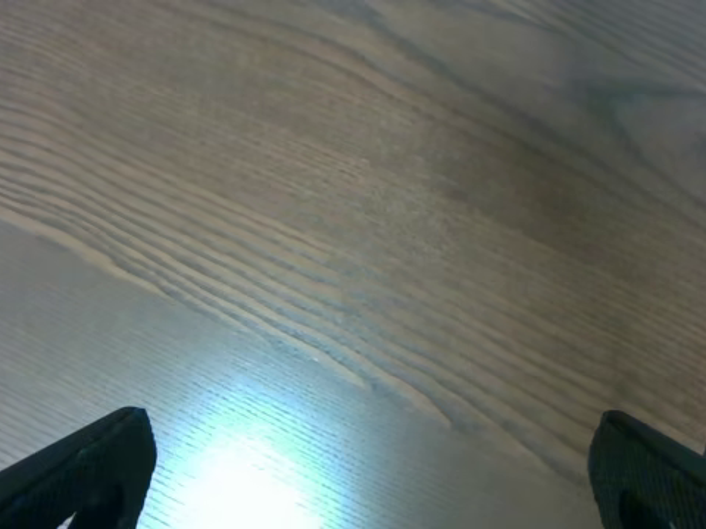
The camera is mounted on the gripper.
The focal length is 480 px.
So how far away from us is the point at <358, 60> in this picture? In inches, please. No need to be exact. 14 inches.
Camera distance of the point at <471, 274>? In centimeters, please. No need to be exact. 33 centimeters.
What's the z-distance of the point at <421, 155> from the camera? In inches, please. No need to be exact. 13 inches.
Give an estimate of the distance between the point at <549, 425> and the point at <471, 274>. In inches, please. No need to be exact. 5 inches.
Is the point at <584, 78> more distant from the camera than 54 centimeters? No.
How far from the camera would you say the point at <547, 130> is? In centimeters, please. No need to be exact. 33 centimeters.
